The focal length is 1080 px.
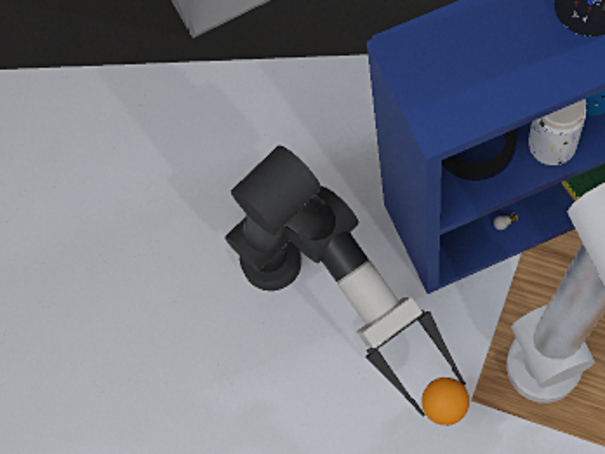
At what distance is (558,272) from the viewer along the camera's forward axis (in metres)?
1.532

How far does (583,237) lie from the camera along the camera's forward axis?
3.344ft

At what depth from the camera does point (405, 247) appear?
156.1 centimetres

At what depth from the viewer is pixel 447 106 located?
3.700ft

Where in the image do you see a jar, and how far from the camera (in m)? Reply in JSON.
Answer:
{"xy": [557, 134], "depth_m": 1.247}

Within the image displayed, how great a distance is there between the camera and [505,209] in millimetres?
1557

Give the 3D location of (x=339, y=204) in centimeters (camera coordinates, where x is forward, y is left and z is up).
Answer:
(133.4, -4.6, 2.8)

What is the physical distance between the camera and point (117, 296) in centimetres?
159.5

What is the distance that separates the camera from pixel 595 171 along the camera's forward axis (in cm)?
153.3

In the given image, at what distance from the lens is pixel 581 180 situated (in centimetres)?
153.1
